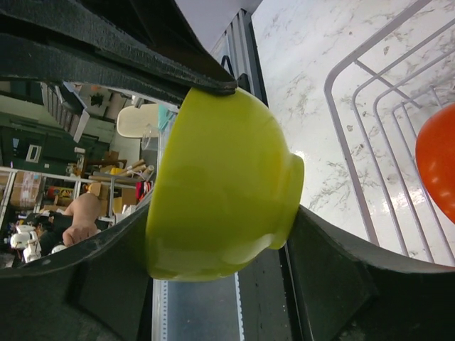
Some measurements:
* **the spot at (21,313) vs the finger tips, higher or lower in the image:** lower
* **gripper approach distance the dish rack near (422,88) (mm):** 183
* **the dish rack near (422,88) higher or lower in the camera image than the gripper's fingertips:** higher
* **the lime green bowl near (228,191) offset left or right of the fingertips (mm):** right by 3
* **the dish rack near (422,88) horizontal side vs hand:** right
